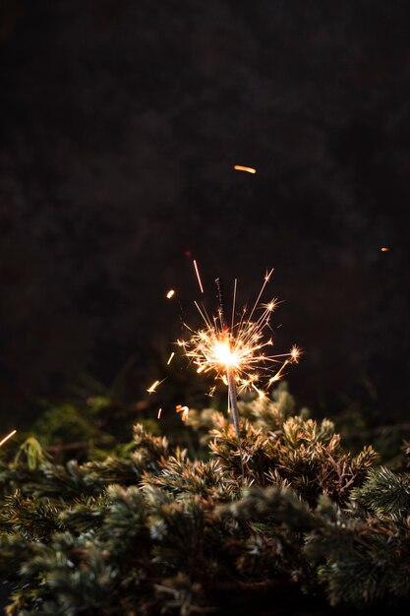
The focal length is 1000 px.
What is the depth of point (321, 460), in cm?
56.6
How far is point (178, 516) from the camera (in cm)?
48.6
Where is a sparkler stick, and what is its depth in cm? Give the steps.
Location: (237, 348)
Opposite edges: (219, 279), (243, 474)
Apparent size = √((243 - 219)² + (474 - 279)²) = 196 px
Actual size ≈ 12.0 cm
Distance from the camera = focal length × actual size / apparent size = 1000 × 12.0 / 196 = 61.2 cm
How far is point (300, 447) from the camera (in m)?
0.582
